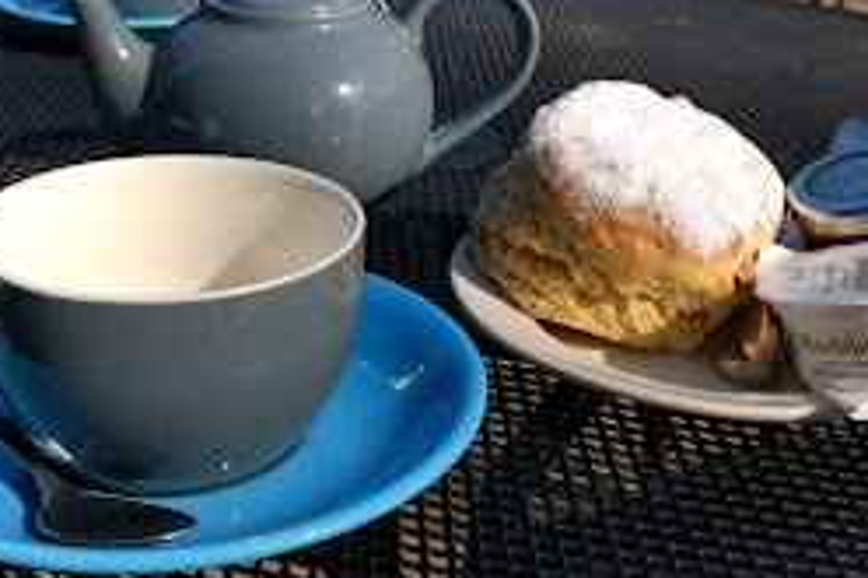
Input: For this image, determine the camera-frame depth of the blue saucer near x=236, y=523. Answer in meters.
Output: Estimated at 0.527 meters.
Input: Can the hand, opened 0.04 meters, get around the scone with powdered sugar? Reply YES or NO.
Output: NO.
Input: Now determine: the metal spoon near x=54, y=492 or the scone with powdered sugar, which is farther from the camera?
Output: The scone with powdered sugar, it's more distant.
